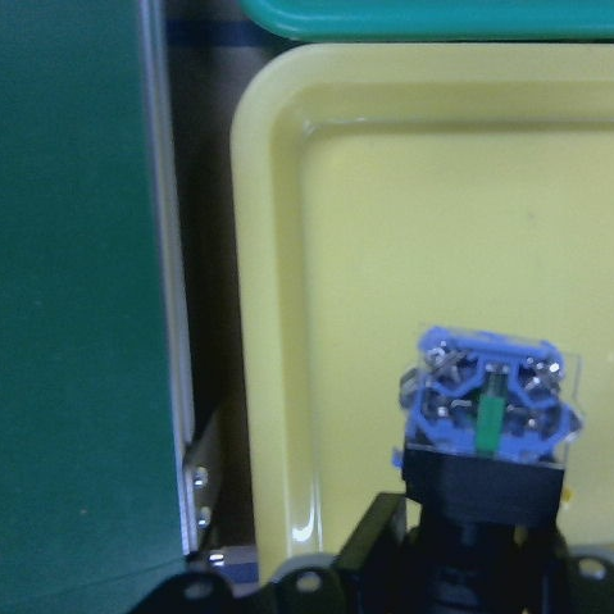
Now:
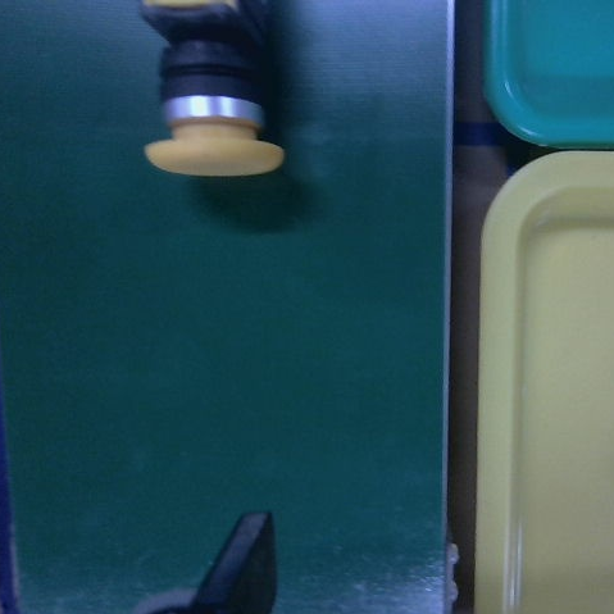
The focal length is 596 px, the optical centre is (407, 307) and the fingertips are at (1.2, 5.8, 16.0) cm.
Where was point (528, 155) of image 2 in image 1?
[279, 50]
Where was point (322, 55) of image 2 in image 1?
out of view
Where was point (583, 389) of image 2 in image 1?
[366, 307]
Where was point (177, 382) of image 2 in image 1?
out of view
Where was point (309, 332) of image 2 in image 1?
out of view
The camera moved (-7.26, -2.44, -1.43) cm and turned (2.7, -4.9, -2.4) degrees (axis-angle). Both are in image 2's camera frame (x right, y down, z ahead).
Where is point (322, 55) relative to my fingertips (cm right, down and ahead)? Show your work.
In image 1: out of view, so can't triangulate
Depth ≈ 18.6 cm
Right of the camera = (x - centre x) · depth / focal length = (322 - 407) · 18.6 / 596 = -2.7 cm
Down from the camera = (y - centre y) · depth / focal length = (55 - 307) · 18.6 / 596 = -7.9 cm
From the fingertips = (right, down, depth) - fingertips = (-2.7, -7.9, 18.6) - (1.2, 5.8, 16.0) = (-3.9, -13.7, 2.6) cm
Would the fingertips close on that exact spot? no
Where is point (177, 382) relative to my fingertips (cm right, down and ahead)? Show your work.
In image 1: out of view, so can't triangulate
Depth ≈ 19.7 cm
Right of the camera = (x - centre x) · depth / focal length = (177 - 407) · 19.7 / 596 = -7.6 cm
Down from the camera = (y - centre y) · depth / focal length = (382 - 307) · 19.7 / 596 = 2.5 cm
From the fingertips = (right, down, depth) - fingertips = (-7.6, 2.5, 19.7) - (1.2, 5.8, 16.0) = (-8.8, -3.3, 3.7) cm
Would the fingertips close on that exact spot? no
